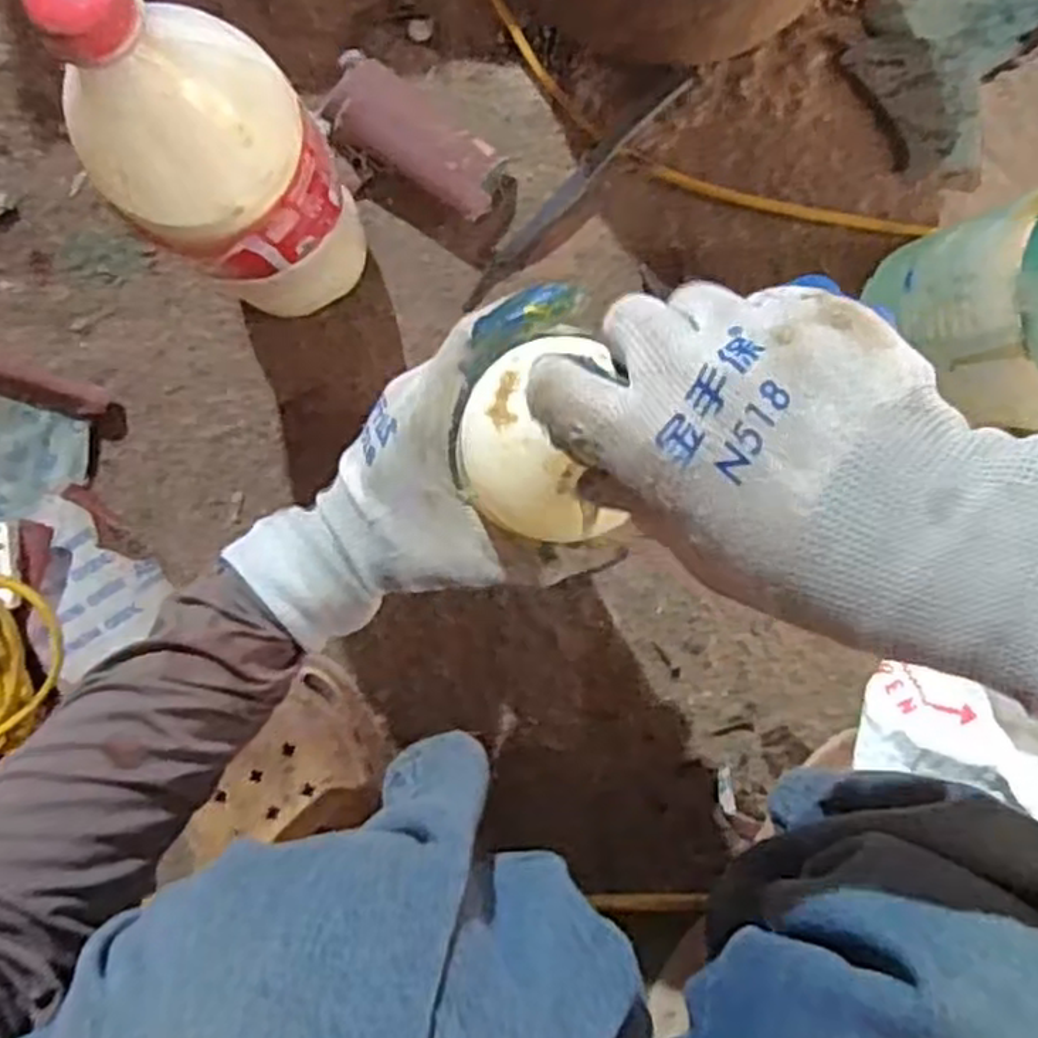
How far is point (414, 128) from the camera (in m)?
0.56
